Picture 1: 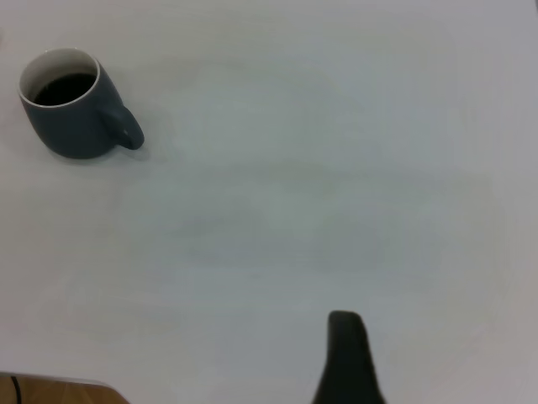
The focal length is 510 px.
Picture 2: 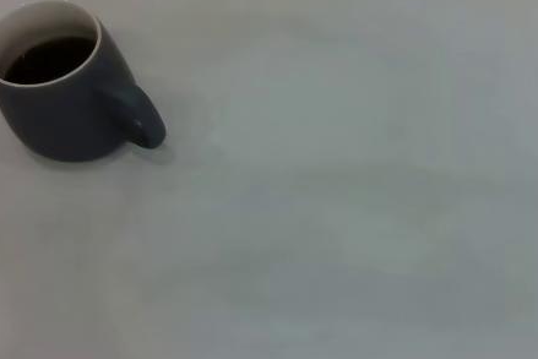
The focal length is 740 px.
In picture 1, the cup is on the left.
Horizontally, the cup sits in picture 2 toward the left.
